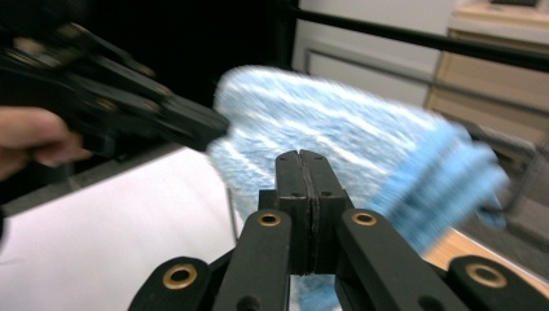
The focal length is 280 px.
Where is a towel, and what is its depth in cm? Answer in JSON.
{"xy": [420, 175], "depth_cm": 10.0}
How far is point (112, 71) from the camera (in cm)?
17.5
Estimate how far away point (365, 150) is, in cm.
11.6
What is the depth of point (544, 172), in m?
1.400
